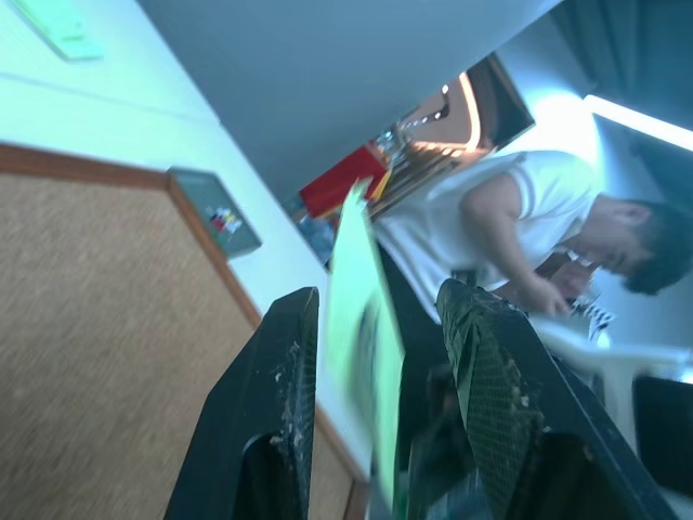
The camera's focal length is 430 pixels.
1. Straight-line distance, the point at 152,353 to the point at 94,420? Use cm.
5.1 cm
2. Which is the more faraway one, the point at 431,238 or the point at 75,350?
the point at 431,238
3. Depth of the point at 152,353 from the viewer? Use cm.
21.4 cm
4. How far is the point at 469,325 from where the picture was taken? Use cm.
8.2 cm
